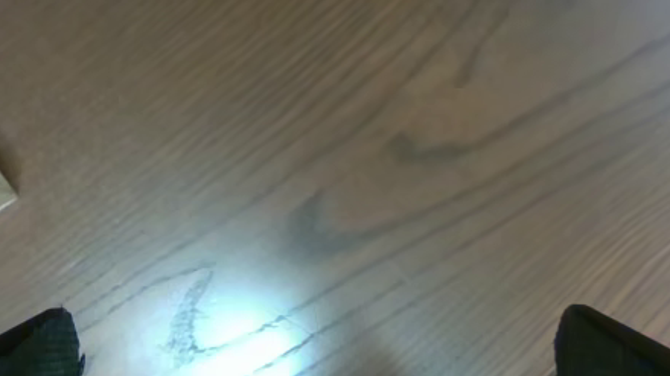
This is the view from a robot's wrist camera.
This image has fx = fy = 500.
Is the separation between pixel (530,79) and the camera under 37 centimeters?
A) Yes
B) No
A
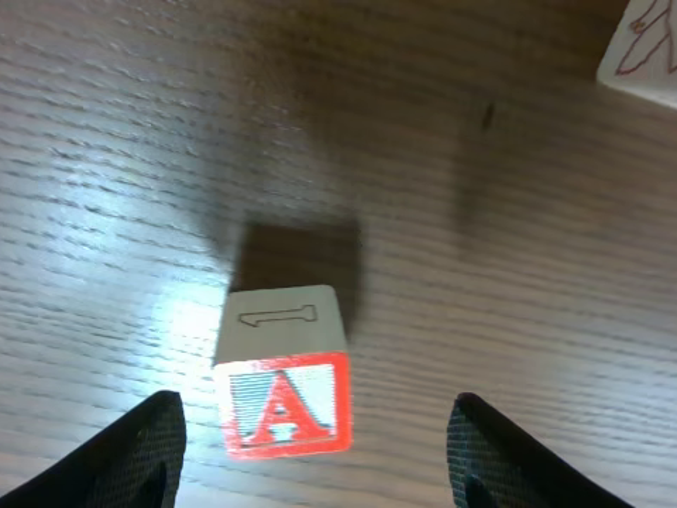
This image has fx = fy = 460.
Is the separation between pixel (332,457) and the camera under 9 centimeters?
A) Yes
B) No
B
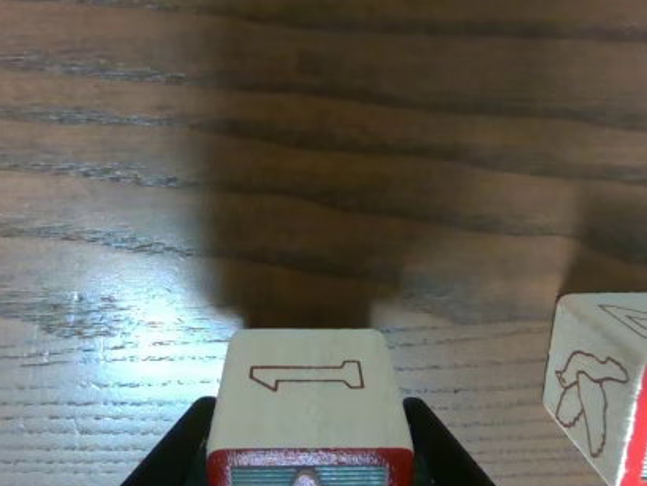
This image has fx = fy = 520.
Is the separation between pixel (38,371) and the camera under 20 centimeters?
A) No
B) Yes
B
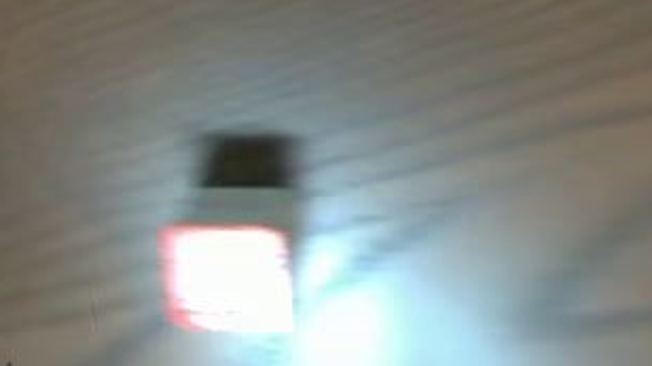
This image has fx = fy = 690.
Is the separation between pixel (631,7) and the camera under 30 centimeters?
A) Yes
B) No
A
